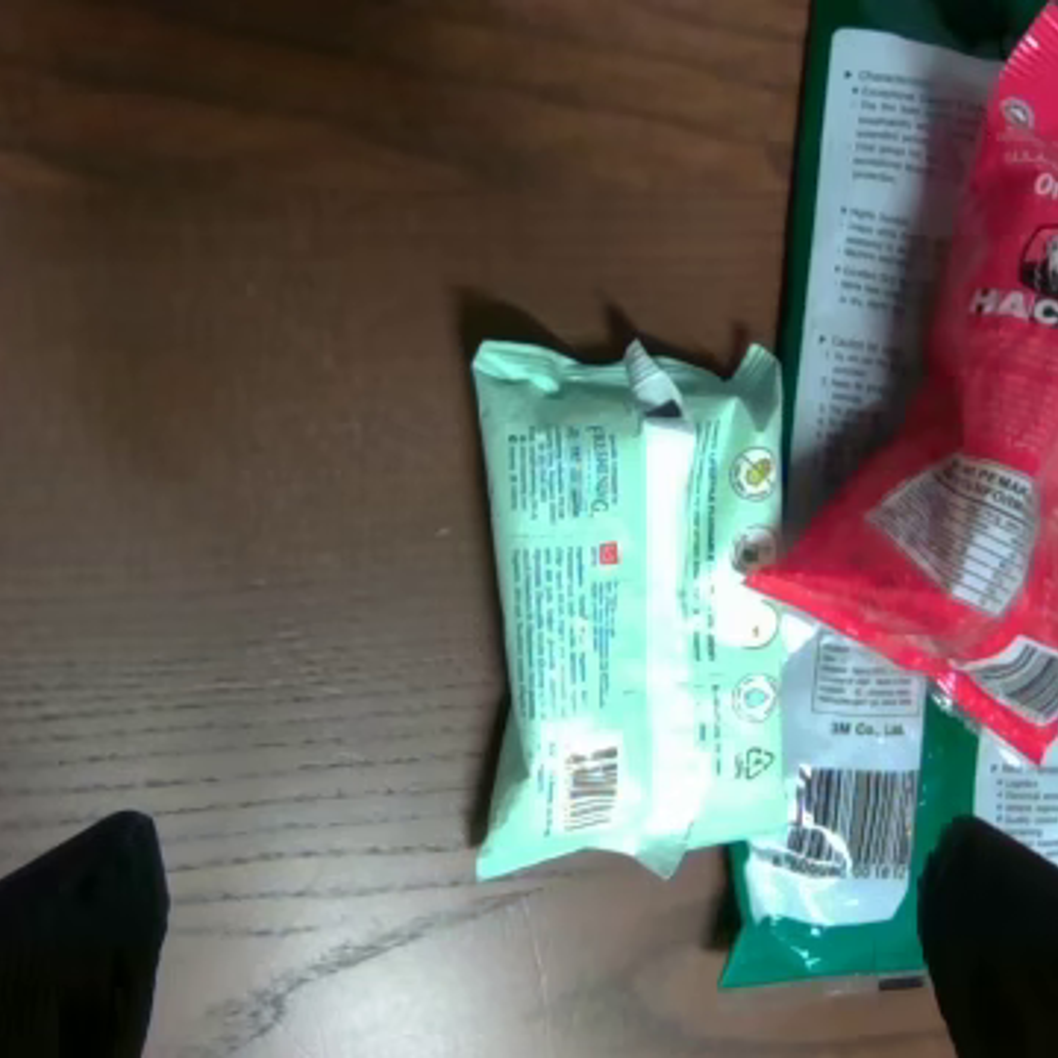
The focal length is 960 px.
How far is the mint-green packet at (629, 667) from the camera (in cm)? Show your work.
Actual size: about 12.7 cm
Endpoints: (628, 347), (631, 852)
Size in the image = sqrt((631 - 628)^2 + (852 - 347)^2) = 505 px
Distance from the camera = focal length * actual size / size in the image = 960 * 12.7 / 505 = 24.1 cm
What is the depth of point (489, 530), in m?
0.241
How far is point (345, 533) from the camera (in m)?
0.231
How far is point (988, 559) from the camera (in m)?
0.210
